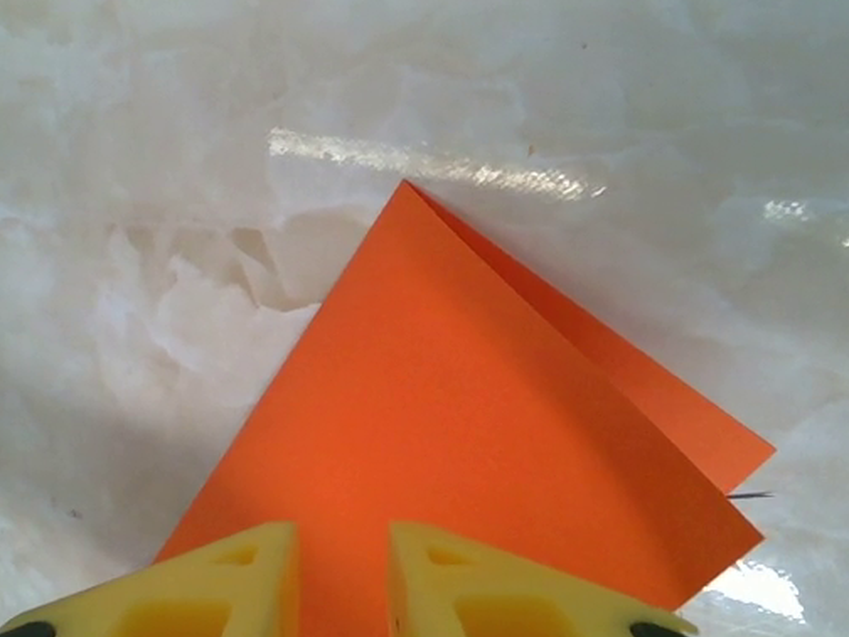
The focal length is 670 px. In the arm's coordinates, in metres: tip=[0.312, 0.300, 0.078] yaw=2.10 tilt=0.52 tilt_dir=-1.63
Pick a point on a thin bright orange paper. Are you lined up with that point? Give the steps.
Thin bright orange paper: at (435, 400)
Going straight down, the gripper lands at: (465, 411)
Gap right in the image ≈ -0.008 m
Gap up in the image ≈ 0.002 m
Image right, in the arm's axes = (cos(yaw), sin(yaw)) = (cos(2.10), sin(2.10)) = (-0.505, 0.863)
Image up, in the arm's axes = (-sin(yaw), cos(yaw)) = (-0.863, -0.505)
Move = gap right · image right + gap up · image up = -0.008 · (-0.505, 0.863) + 0.002 · (-0.863, -0.505) = (0.002, -0.008) m
Target = tip + move = (0.312, 0.300) + (0.002, -0.008) = (0.314, 0.292) m
Length of the move = √(0.002² + (-0.008)²) = 0.008 m
Lined up (within 0.02 m)? 0.008 < 0.02, so yes
